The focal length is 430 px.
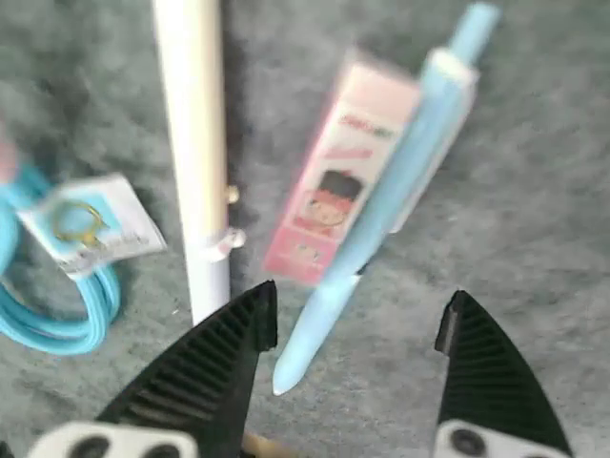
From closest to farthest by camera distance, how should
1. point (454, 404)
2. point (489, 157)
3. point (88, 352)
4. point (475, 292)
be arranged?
point (454, 404) < point (489, 157) < point (475, 292) < point (88, 352)

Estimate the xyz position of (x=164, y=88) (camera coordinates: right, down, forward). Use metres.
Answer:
(-0.035, -0.033, 0.101)

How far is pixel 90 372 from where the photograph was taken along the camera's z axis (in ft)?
0.58

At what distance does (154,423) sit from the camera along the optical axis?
0.256 feet

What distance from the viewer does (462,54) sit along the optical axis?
0.292 feet

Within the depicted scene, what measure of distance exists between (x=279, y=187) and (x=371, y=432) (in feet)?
0.43

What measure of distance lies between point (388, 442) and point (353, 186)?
14.6 cm

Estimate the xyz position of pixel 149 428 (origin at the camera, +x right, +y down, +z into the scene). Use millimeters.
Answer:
(-29, 35, 76)

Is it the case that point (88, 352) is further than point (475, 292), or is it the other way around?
point (88, 352)

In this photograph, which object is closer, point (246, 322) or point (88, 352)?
point (246, 322)

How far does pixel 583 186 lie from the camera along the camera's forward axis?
0.366 feet

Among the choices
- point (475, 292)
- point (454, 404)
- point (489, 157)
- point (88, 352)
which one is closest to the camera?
point (454, 404)

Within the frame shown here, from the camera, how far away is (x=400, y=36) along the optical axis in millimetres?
92

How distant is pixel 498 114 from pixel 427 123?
21 millimetres

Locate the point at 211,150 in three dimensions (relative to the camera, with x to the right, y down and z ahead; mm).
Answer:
(-24, -18, 100)

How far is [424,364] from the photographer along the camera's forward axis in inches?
6.28

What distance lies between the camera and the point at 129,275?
0.458 ft

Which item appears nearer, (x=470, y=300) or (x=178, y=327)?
(x=470, y=300)

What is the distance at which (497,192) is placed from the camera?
0.375 ft

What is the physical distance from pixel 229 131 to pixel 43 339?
4.33 inches

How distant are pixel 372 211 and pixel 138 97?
0.205 feet

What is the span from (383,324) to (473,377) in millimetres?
57

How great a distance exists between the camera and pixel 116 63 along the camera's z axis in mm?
98
